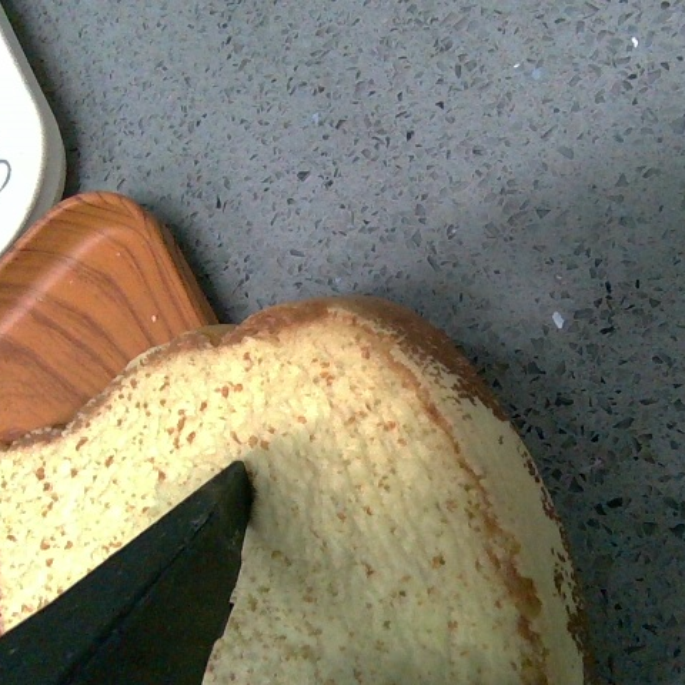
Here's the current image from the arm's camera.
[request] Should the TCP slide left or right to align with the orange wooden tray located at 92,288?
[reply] Left, as far as I can tell.
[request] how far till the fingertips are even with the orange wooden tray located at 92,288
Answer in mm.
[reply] 77 mm.
